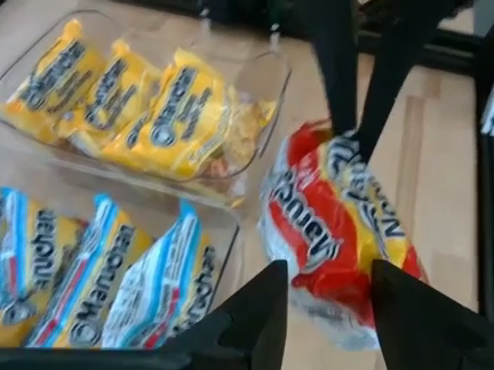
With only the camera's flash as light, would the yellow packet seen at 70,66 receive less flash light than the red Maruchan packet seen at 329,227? yes
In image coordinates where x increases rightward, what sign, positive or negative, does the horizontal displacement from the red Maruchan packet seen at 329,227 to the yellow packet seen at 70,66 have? negative
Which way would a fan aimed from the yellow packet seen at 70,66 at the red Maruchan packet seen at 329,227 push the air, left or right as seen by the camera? right
